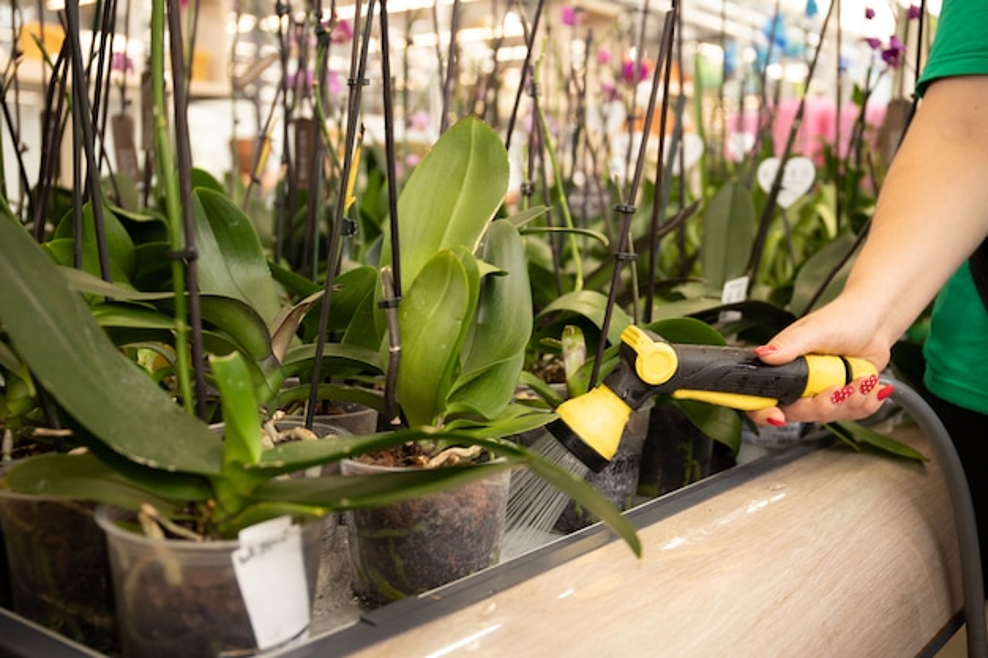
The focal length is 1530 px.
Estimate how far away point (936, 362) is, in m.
1.408
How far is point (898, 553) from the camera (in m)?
1.150
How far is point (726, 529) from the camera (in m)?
1.062
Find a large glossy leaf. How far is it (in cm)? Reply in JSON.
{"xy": [497, 327], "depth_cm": 104.1}
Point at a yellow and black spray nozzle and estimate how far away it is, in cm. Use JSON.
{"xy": [688, 382], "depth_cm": 103.7}
